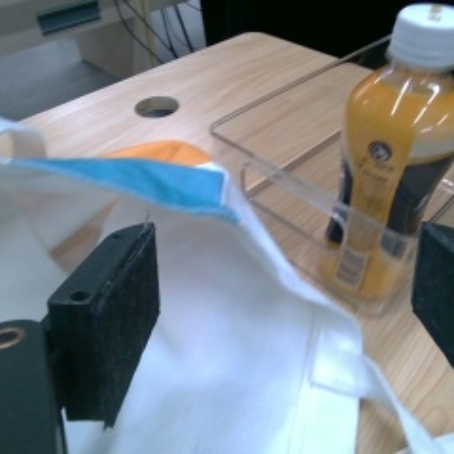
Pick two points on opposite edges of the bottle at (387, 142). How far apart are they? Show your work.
Actual size ≈ 5.2 cm
Edges: (345, 122), (444, 170)
Size in the image = √((444 − 345)² + (170 − 122)²) = 110 px
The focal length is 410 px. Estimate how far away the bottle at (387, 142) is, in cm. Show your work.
Distance from the camera = focal length × actual size ÷ size in the image = 410 × 5.2 ÷ 110 = 19.4 cm
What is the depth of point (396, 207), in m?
0.212
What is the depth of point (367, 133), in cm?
19.4
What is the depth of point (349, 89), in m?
0.417
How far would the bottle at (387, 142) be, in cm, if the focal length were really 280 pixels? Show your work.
Distance from the camera = focal length × actual size ÷ size in the image = 280 × 5.2 ÷ 110 = 13.2 cm
